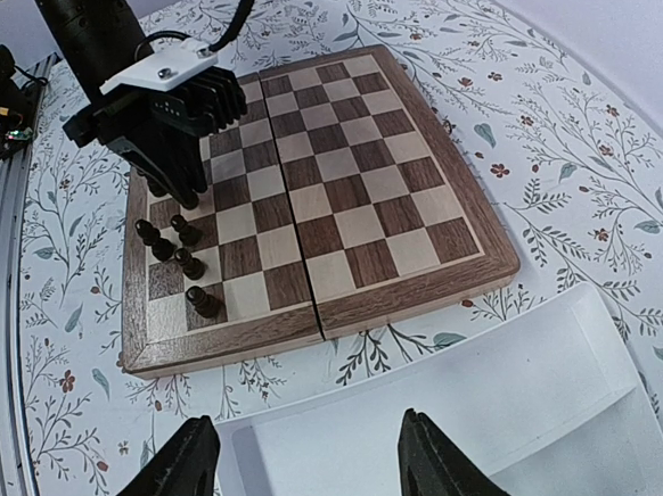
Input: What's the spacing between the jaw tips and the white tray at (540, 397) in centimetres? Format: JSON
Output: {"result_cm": 20.2}
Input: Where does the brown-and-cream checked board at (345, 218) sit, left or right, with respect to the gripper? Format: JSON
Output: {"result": "right"}
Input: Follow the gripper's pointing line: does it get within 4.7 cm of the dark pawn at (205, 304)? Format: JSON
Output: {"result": false}
